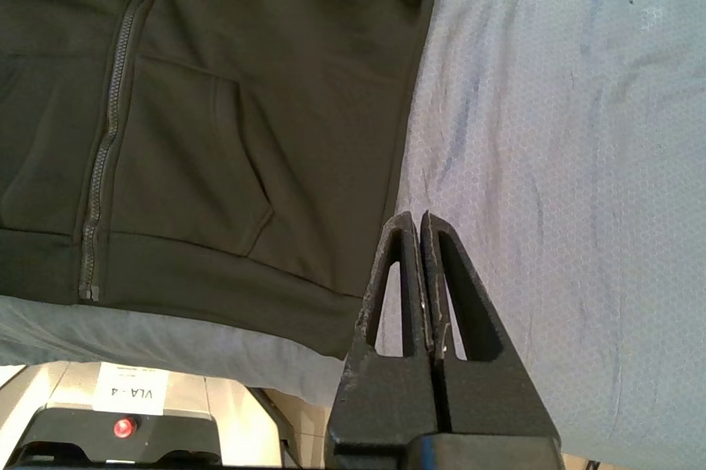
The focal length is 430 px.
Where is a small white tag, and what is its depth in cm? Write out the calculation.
Location: (130, 389)
Endpoints: (96, 386), (165, 394)
Size in the image = √((165 − 96)² + (394 − 386)²) = 69 px
Real size ≈ 11.5 cm
Depth = focal length × real size / size in the image = 430 × 11.5 / 69 = 71.7 cm
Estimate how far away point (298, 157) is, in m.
0.346
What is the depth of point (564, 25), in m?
0.402
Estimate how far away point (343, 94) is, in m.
0.360
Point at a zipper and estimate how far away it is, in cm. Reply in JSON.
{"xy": [89, 290], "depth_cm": 32.7}
